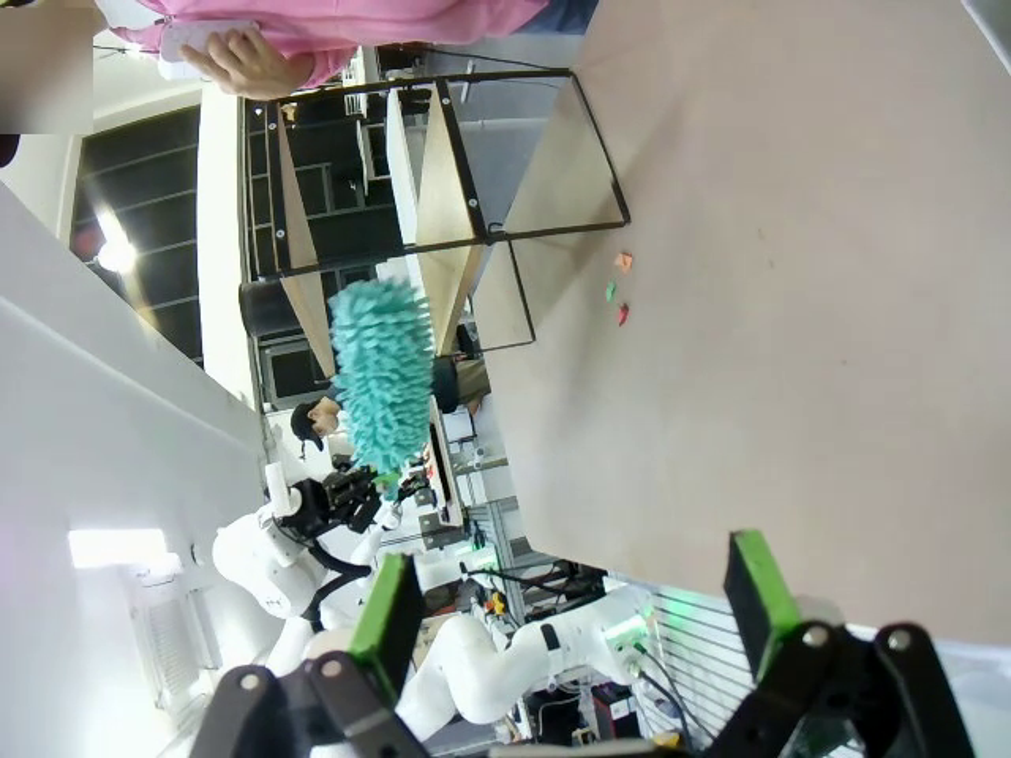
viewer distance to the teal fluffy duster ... 21.8 inches.
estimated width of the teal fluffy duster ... 4.2 inches.
